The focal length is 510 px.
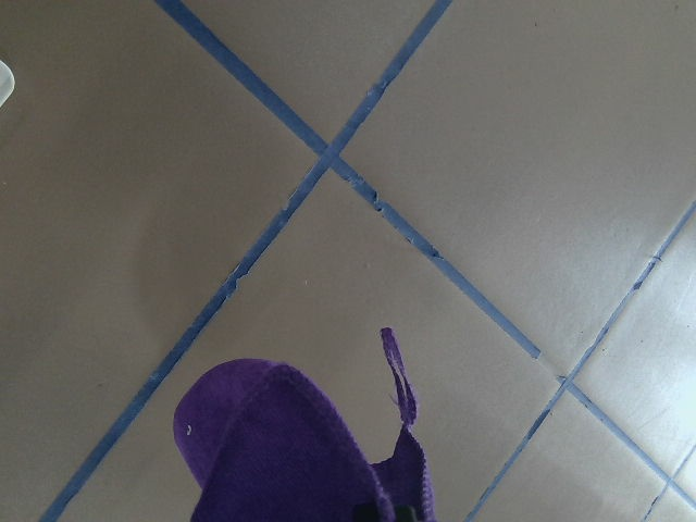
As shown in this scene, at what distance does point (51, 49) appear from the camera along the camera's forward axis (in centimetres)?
25.2

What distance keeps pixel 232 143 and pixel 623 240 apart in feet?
1.400

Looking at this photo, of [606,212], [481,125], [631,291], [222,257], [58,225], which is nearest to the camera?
[58,225]

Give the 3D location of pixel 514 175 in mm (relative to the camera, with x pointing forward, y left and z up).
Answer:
(430, -141, 75)

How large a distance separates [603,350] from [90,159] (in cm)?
54.9

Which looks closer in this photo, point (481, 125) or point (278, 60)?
point (278, 60)

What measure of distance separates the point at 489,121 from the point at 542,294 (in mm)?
188

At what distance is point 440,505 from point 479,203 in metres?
0.316

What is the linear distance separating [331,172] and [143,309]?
0.151 metres

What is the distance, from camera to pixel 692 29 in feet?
1.586

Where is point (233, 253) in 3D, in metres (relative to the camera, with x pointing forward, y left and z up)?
(0.330, 0.075, 0.007)

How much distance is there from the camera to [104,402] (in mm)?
320

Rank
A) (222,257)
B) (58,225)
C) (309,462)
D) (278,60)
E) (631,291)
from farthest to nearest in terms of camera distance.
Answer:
(631,291)
(222,257)
(278,60)
(58,225)
(309,462)

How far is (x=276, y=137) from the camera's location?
1.053 feet

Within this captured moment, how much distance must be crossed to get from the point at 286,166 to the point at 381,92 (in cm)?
8.4

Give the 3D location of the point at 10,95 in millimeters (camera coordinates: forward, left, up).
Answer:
(250, 168, 84)

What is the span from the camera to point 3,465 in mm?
302

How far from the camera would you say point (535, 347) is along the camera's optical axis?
515mm

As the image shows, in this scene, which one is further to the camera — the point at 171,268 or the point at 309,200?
the point at 309,200

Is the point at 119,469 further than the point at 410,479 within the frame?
Yes

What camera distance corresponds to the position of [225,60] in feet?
0.962

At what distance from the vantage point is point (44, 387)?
0.300 m

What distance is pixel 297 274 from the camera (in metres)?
0.358
